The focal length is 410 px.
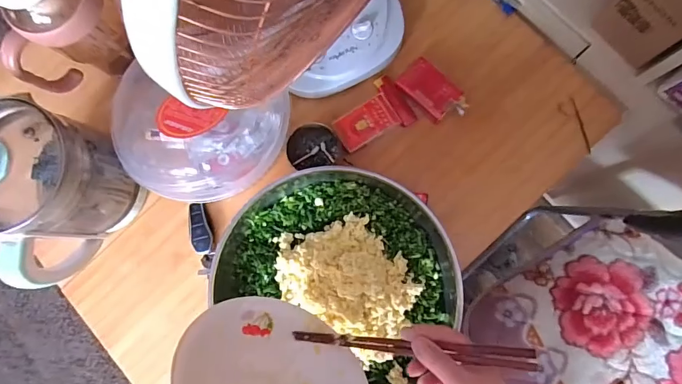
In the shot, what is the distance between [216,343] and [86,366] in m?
1.031

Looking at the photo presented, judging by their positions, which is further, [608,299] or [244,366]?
[608,299]

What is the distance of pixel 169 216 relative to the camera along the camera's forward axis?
1.981 ft

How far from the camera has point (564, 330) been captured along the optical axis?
0.657 meters

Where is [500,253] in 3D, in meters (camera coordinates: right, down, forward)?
(0.438, 0.169, 1.119)

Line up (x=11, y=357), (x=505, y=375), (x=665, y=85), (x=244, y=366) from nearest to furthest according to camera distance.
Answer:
(x=244, y=366) → (x=665, y=85) → (x=505, y=375) → (x=11, y=357)

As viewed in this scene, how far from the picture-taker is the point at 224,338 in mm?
434

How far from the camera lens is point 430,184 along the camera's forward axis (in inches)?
23.52

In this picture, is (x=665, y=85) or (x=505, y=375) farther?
(x=505, y=375)

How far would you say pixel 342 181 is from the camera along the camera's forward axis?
551 mm

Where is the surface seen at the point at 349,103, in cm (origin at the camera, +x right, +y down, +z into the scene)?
(1.3, -13.4, 61.6)

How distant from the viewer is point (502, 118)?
0.602 m

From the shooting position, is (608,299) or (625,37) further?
(608,299)

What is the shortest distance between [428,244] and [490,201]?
0.131 metres

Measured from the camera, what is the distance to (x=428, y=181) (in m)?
0.598

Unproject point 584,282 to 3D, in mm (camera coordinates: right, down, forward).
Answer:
(392, 146, 656)

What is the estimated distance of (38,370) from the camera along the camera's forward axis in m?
1.192

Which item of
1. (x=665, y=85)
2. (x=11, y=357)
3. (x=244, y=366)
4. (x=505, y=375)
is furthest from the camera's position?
(x=11, y=357)

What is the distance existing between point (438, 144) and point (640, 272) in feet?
1.292

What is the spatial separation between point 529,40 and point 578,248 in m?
0.352

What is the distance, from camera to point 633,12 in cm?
50.4

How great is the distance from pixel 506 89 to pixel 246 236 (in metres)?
0.435

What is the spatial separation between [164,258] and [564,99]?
0.631 meters
